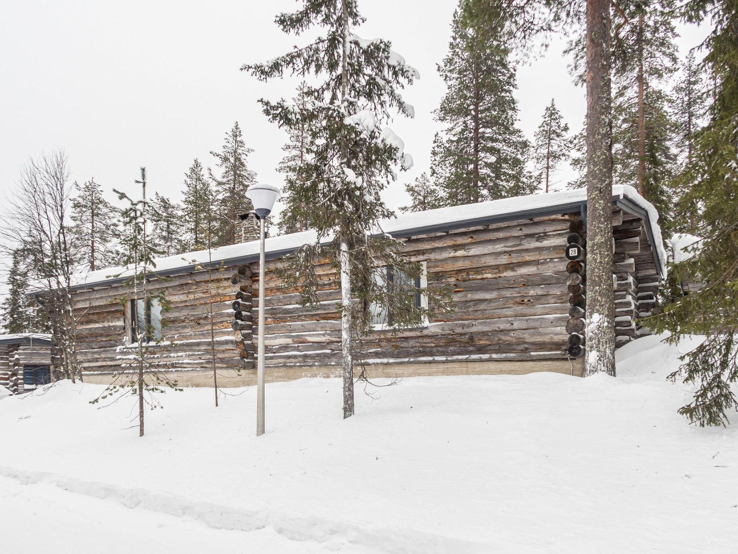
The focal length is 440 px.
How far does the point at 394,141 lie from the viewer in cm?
711

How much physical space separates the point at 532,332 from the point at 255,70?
7.15 m

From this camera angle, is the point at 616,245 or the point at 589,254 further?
the point at 616,245

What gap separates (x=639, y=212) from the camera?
8.59 metres

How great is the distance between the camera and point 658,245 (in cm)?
1080

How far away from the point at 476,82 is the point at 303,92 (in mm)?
15899

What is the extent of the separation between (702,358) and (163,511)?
644 cm

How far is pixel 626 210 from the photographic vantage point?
8250 mm

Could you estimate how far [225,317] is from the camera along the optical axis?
1250 cm

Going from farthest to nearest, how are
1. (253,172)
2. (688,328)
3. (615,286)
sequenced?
(253,172), (615,286), (688,328)

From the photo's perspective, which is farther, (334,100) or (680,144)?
(680,144)

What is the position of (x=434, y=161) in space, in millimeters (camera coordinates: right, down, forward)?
(3289, -5822, 22047)

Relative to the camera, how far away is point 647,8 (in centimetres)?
947

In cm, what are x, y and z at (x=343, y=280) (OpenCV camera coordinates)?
(-43, 6, 726)

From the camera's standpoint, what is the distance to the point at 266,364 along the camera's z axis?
39.3 ft

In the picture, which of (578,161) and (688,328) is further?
(578,161)

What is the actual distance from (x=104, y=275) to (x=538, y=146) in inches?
983

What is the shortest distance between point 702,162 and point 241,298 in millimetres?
10365

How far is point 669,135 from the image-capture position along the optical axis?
2261 centimetres

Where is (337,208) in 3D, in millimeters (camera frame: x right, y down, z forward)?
(-494, -1083, 6914)

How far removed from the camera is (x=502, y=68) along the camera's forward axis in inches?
816

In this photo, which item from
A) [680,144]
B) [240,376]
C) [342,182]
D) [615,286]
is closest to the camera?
[342,182]

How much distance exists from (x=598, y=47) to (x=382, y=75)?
13.0 ft
